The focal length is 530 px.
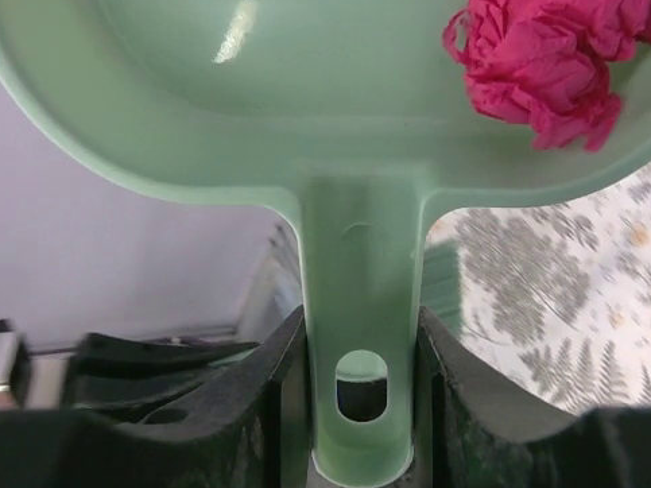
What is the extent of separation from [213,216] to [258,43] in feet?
2.155

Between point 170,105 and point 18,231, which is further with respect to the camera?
point 18,231

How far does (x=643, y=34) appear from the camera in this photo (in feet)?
0.338

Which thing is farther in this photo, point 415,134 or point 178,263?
point 178,263

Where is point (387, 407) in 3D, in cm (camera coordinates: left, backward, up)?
(-1.5, -12.8, -4.0)

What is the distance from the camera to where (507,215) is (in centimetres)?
48.0

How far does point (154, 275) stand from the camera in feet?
2.605

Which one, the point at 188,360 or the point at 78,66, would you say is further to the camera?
the point at 188,360

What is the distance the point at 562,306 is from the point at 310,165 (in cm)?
38.7

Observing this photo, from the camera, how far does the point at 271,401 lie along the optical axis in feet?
0.299

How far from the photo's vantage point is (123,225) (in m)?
0.707

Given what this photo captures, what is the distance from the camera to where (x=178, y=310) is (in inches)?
34.29

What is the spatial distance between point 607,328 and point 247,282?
23.95 inches

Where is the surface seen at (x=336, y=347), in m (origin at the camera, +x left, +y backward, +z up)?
(-0.003, -0.123, -0.024)

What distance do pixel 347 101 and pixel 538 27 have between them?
0.044 metres

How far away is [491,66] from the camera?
11.1 centimetres

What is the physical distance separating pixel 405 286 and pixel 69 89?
7.9cm

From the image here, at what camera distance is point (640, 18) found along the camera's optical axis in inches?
3.92

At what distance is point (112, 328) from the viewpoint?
0.827 metres

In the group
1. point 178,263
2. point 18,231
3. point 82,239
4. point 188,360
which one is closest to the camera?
point 188,360

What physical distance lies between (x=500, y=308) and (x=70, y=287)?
1.876 ft

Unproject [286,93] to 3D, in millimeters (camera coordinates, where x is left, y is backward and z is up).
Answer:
(9, -123, 35)

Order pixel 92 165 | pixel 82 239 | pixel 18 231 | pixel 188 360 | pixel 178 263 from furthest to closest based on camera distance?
pixel 178 263 → pixel 82 239 → pixel 18 231 → pixel 188 360 → pixel 92 165
